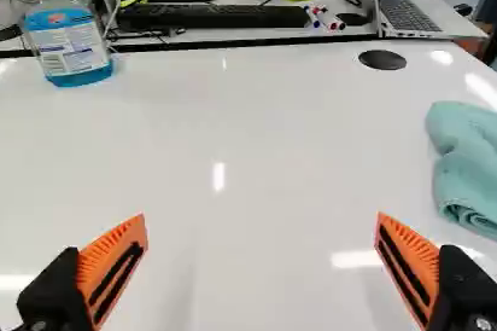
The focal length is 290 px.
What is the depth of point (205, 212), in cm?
28.9
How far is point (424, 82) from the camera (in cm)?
49.8
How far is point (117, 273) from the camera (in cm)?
14.7
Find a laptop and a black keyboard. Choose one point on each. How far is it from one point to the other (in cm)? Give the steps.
Laptop: at (403, 16), depth ≈ 69.9 cm
Black keyboard: at (140, 16), depth ≈ 65.0 cm
Offset in the image plane ≈ 62.2 cm
Depth offset = 69.9 − 65.0 = 4.9 cm
Distance = √(offset in the image plane² + depth offset²) = √(62.2² + 4.9²) = 62.4 cm
